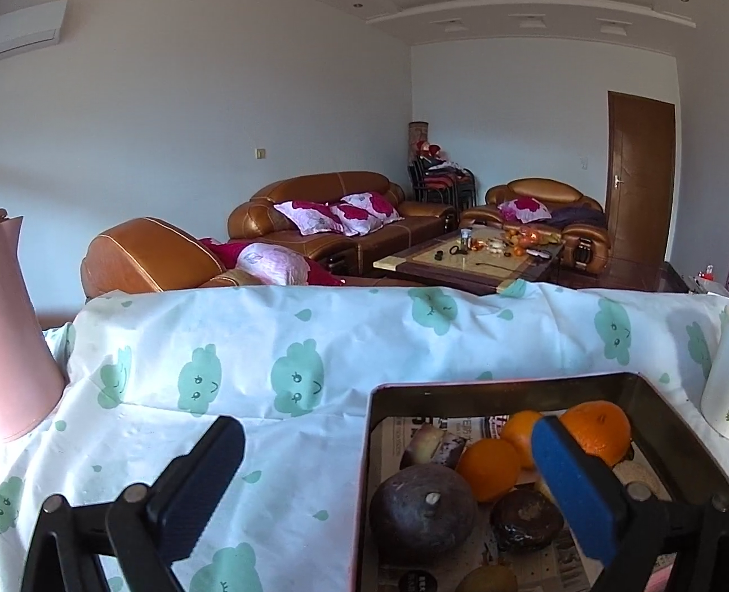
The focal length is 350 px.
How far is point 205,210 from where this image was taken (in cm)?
237.7

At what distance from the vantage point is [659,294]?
0.28 m

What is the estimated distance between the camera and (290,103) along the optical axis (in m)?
2.78

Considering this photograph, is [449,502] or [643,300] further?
[643,300]

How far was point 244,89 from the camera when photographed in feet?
7.77

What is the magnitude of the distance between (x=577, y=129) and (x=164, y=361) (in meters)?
4.52

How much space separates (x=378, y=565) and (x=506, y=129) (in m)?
4.58

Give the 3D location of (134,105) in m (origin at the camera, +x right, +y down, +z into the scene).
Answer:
(-1.573, -1.322, 1.688)

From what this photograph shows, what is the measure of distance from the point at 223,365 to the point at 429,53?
5.10 metres

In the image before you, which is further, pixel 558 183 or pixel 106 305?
pixel 558 183

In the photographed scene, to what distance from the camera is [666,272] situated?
9.672 feet

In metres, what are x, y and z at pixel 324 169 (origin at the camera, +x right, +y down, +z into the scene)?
(-0.409, -1.276, 3.297)

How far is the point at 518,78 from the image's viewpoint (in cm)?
338.8

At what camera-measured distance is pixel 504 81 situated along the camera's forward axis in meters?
3.51

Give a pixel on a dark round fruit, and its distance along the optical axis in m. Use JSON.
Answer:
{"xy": [422, 510], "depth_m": 0.123}

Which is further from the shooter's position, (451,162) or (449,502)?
(451,162)

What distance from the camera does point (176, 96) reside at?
1917 mm

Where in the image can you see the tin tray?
(679, 420)

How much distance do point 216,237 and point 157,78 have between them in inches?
53.94
